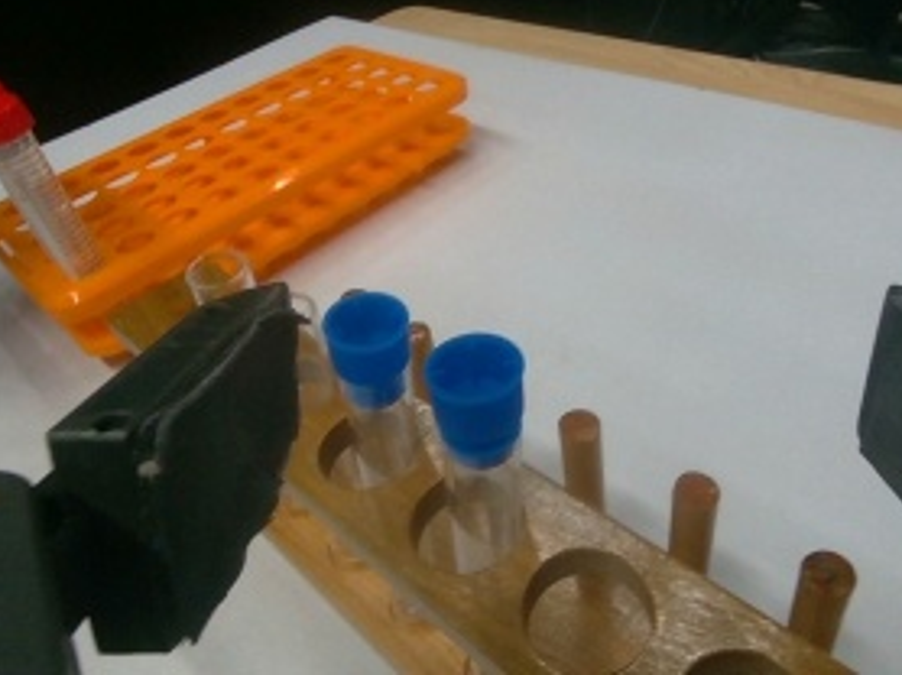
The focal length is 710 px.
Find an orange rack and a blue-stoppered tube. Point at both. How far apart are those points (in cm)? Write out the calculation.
Orange rack: pixel (257, 173), depth ≈ 35.4 cm
Blue-stoppered tube: pixel (472, 371), depth ≈ 11.5 cm
Gap across the image ≈ 13.9 cm
Depth gap = 35.4 − 11.5 = 23.9 cm
Straight-line distance = √(gap across the image² + depth gap²) = √(13.9² + 23.9²) = 27.6 cm
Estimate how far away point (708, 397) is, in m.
0.263
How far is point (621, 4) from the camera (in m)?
1.558
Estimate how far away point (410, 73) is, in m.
0.422
